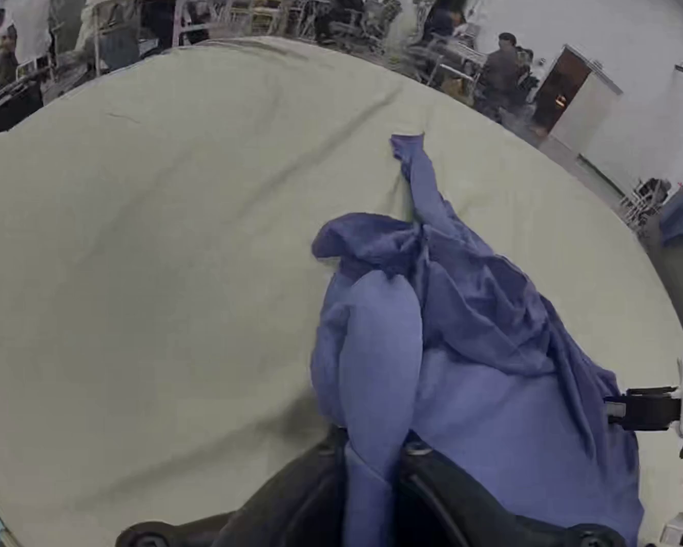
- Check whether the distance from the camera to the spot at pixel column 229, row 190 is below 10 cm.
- no
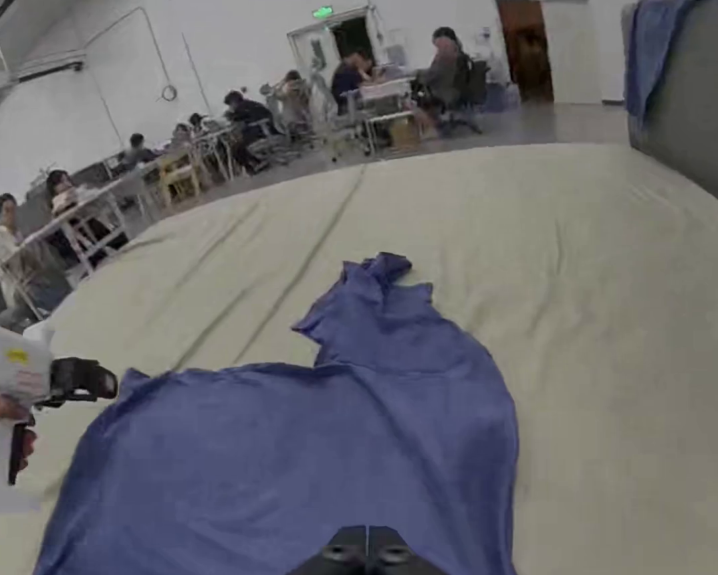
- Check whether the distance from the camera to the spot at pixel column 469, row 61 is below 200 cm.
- no
